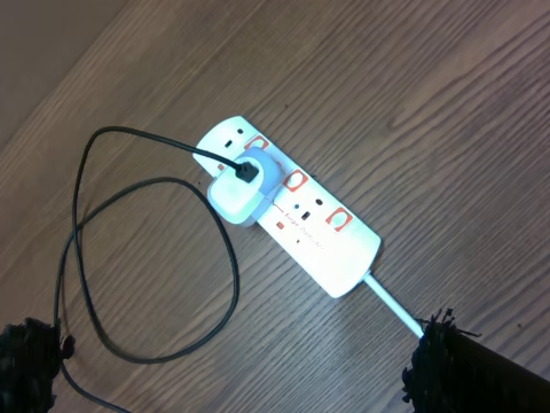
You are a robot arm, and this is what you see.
[request] How far does the plug at 242,189 sit from the gripper fingertips?
[reply] 23.7 cm
